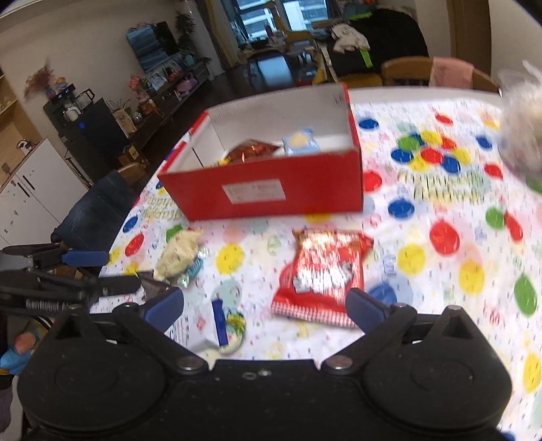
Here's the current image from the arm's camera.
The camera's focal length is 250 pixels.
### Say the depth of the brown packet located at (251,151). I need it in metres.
Around 0.411m

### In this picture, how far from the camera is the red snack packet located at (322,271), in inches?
Around 10.2in

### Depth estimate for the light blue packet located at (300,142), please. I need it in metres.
Around 0.383m

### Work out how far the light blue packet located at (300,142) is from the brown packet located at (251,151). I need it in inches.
Around 3.3in

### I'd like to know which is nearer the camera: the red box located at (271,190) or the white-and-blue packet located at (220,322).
The white-and-blue packet

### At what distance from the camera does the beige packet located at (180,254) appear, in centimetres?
Around 30.5cm

